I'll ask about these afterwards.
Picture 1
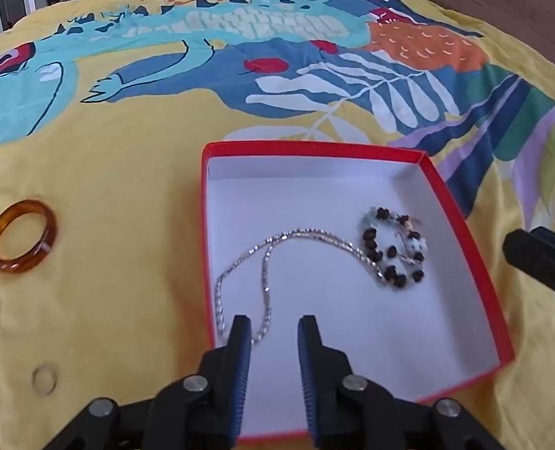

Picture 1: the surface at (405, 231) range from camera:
0.253 m
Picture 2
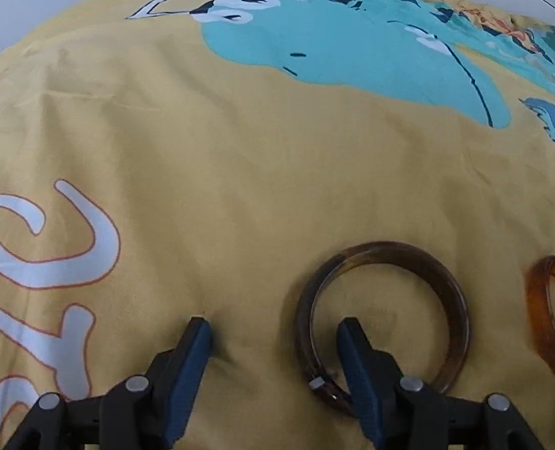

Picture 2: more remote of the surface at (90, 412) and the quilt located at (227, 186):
the quilt located at (227, 186)
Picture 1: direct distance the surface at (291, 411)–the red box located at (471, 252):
0.184 m
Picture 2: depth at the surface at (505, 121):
0.210 m
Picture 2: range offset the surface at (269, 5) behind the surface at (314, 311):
0.215 m
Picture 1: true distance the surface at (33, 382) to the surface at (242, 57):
0.456 m
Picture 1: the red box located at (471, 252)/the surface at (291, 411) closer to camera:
the surface at (291, 411)
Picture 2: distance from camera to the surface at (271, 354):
0.104 m
